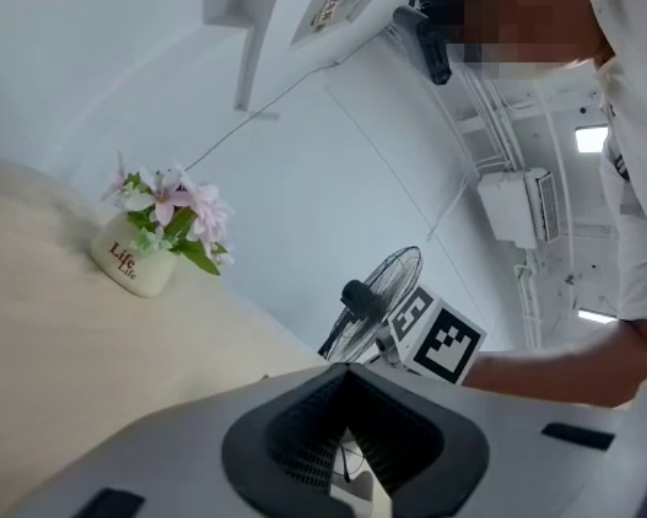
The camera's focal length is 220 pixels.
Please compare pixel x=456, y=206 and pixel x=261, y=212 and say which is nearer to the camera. pixel x=261, y=212
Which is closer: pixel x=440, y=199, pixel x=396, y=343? pixel x=396, y=343
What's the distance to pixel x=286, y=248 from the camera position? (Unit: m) 1.53
